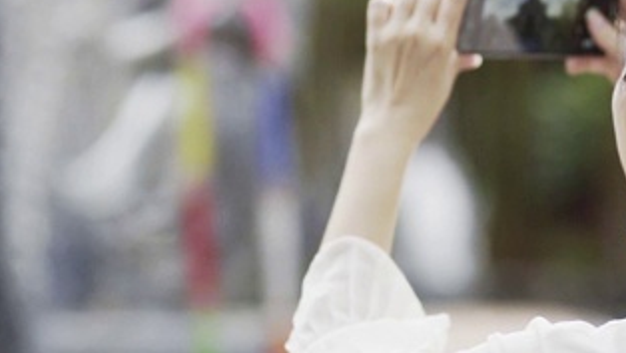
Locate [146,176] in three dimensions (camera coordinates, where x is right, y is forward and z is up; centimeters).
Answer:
(-58, 635, 0)

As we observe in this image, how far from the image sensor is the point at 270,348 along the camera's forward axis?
6.18 meters

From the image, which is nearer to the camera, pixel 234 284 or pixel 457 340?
pixel 457 340

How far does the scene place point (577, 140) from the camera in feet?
40.9

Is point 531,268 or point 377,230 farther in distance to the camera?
point 531,268

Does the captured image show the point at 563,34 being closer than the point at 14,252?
Yes

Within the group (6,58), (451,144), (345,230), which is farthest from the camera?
(451,144)

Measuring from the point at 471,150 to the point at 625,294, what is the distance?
1599mm

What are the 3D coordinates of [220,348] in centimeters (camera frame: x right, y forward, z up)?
(-32, 634, -60)

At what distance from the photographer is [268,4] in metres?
6.12

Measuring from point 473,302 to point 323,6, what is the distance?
2817mm

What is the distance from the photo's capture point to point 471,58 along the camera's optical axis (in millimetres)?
1392

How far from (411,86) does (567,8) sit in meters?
0.16

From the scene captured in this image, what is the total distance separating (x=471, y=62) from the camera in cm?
140

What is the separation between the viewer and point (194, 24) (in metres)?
6.01

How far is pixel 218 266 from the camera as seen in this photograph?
6500 mm

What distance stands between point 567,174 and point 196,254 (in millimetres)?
6531

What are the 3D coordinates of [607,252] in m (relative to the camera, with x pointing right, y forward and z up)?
(1.87, 11.49, -0.48)

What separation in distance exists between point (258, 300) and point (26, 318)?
1102 mm

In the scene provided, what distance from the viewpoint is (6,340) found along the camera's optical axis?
6.27 m

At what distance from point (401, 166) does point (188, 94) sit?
4822mm

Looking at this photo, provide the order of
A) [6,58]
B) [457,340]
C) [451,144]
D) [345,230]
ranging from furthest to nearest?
[451,144], [6,58], [457,340], [345,230]

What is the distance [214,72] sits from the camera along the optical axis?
612 cm
